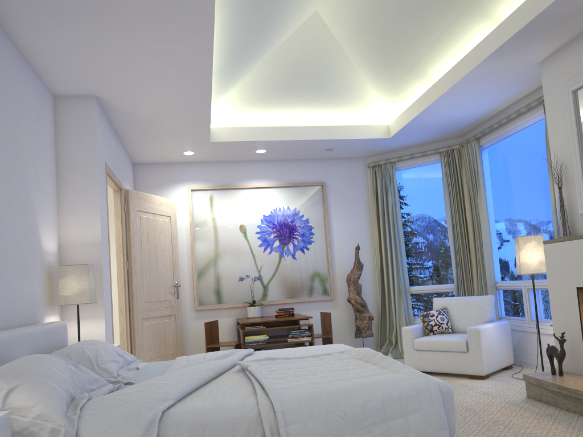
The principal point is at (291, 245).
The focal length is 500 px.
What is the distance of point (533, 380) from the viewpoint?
11.6ft

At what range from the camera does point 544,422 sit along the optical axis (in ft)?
9.99

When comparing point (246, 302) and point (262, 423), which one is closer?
point (262, 423)

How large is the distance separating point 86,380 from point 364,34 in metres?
3.78

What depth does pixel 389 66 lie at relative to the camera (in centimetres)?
483

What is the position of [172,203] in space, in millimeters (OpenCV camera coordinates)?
(-1362, -477, 5784)

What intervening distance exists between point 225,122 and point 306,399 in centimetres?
410

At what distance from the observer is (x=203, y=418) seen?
5.95ft

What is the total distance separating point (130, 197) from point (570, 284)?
13.0ft

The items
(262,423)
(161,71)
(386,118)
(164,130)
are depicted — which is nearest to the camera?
(262,423)

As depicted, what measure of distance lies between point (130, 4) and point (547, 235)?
3.90 m

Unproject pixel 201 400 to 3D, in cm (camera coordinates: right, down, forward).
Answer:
(-35, 60, 194)

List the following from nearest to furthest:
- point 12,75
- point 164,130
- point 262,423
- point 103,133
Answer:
point 262,423 < point 12,75 < point 103,133 < point 164,130

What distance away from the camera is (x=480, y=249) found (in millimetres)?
5494

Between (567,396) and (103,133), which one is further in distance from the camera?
(103,133)

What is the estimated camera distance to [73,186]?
3.80 m

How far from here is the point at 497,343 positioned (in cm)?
459

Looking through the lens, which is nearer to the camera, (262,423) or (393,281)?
(262,423)

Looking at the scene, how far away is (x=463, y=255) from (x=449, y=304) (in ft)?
2.92

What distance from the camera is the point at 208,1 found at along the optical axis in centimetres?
274

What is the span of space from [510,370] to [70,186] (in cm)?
415

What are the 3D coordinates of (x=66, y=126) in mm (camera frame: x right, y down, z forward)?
(-1706, -908, 3829)

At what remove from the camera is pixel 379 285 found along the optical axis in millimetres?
6226
